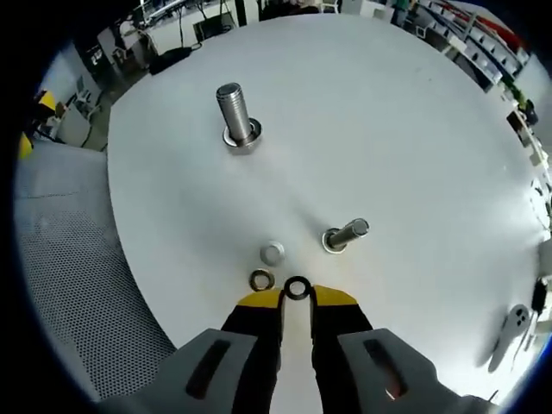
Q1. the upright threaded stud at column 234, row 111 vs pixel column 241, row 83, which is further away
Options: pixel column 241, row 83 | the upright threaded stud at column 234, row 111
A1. pixel column 241, row 83

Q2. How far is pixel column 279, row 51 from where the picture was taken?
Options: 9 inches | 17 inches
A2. 9 inches

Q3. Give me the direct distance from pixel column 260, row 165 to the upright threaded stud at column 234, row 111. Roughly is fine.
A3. 2 inches

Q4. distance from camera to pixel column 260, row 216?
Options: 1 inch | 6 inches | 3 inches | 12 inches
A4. 6 inches

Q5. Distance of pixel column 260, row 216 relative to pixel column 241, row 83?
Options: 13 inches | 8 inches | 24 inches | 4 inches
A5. 8 inches

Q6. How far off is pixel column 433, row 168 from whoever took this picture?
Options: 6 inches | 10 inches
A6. 6 inches

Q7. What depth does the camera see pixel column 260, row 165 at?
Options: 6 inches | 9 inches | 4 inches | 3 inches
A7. 6 inches

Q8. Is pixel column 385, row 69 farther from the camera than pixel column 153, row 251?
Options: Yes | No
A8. Yes

